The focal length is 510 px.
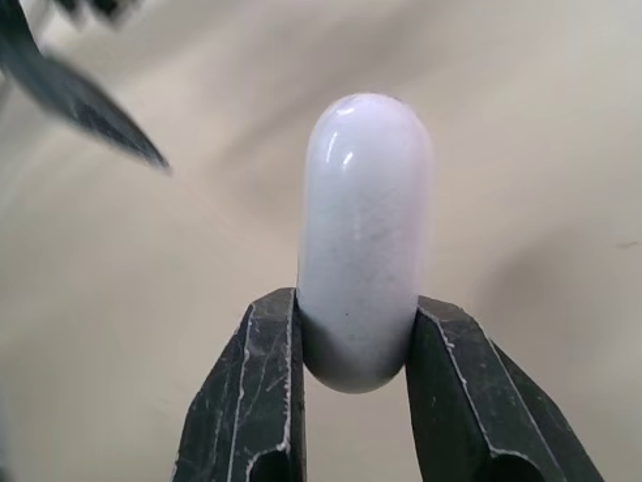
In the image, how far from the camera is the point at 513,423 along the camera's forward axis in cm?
6.2

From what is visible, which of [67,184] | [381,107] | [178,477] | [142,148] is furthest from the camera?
[67,184]

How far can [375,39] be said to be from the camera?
0.233 meters

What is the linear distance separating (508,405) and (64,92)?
152mm

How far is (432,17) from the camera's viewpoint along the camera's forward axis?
0.747 ft

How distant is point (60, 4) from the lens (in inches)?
6.94

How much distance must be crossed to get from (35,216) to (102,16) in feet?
0.410

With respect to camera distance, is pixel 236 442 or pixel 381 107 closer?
pixel 236 442

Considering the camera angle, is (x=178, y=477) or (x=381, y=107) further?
(x=381, y=107)

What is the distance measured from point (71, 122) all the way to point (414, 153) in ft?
0.405

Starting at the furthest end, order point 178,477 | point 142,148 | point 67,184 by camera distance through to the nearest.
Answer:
point 67,184, point 142,148, point 178,477

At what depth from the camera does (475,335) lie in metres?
0.076

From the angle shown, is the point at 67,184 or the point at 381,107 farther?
the point at 67,184

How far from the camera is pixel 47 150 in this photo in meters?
0.282

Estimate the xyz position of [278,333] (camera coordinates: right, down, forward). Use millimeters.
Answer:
(-6, 14, 76)

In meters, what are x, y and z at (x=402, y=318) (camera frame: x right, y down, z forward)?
(0.013, 0.012, 0.083)

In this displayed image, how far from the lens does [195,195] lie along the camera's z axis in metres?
0.231

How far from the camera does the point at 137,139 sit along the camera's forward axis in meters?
0.164

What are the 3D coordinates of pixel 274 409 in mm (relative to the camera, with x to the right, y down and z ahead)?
(-6, 21, 62)

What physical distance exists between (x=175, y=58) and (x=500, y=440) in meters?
0.264

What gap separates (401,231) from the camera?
8.0 centimetres

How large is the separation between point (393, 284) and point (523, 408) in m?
0.026
